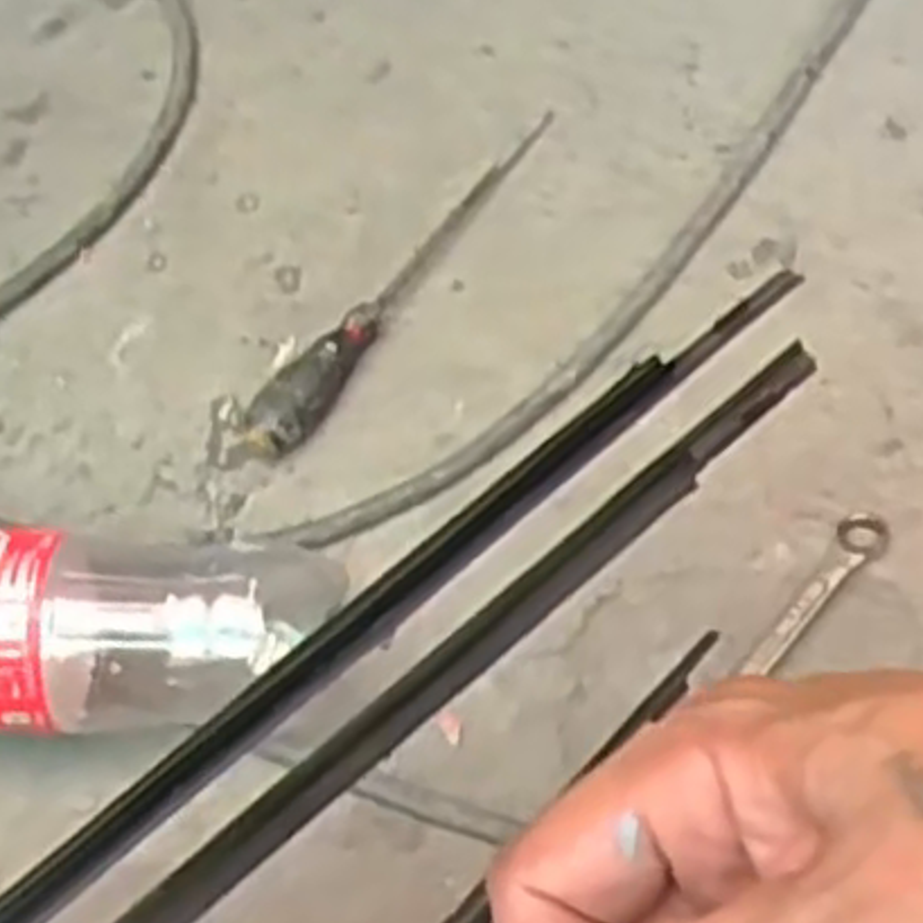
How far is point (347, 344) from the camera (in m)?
0.829
